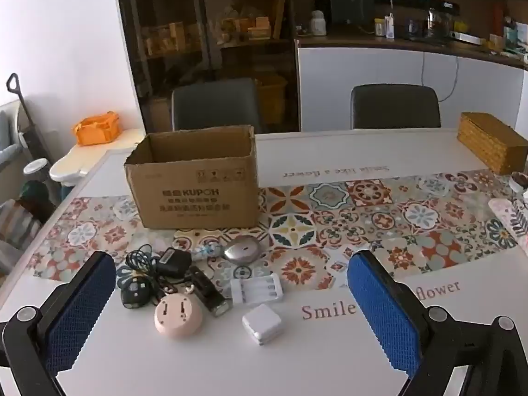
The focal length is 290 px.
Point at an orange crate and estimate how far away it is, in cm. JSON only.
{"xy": [100, 128], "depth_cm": 167.0}
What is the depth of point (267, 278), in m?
0.419
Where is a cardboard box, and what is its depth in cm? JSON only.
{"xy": [189, 178], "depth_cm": 48.8}
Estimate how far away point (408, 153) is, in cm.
70.3
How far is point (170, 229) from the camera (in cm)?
56.2
